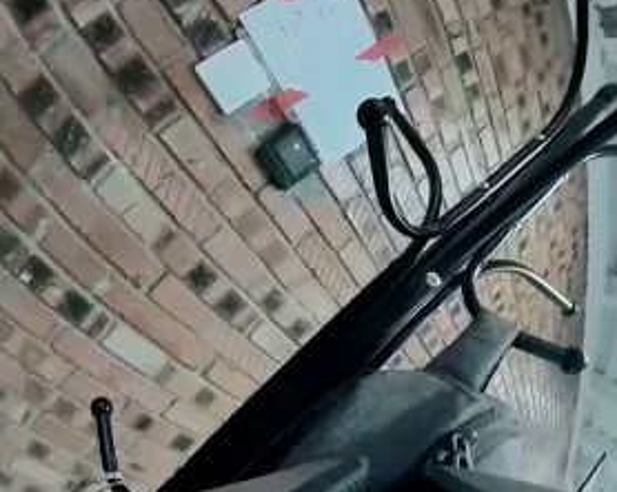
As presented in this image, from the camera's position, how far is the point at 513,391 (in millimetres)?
1260

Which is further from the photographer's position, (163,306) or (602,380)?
(602,380)

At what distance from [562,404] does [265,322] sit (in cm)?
234.0

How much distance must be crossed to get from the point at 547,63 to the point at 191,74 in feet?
3.022

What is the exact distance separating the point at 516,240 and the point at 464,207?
864mm

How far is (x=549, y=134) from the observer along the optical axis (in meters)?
0.270

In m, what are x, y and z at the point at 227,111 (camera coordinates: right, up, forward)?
(-0.130, 0.207, 0.529)

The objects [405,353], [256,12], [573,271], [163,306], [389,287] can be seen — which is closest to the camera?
[389,287]

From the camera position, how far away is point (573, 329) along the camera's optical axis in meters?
1.438

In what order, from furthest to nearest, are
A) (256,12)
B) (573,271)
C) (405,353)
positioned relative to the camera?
1. (573,271)
2. (405,353)
3. (256,12)

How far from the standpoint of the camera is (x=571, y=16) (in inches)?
29.59

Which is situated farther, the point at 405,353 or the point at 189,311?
the point at 405,353

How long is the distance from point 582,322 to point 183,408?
202.1 centimetres

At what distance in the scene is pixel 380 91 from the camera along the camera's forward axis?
24.22 inches

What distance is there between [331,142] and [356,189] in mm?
104

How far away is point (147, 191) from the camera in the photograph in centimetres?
51.6

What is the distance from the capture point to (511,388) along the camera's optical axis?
124.7cm

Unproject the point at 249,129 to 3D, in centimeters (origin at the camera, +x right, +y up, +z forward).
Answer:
(-9.8, 18.6, 55.1)

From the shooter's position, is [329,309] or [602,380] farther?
[602,380]

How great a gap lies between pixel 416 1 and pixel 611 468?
3664 millimetres

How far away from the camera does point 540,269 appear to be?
105.7 cm

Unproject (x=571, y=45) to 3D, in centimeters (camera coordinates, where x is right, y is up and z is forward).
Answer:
(77.0, 68.6, 78.7)

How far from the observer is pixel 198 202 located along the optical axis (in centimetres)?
55.2
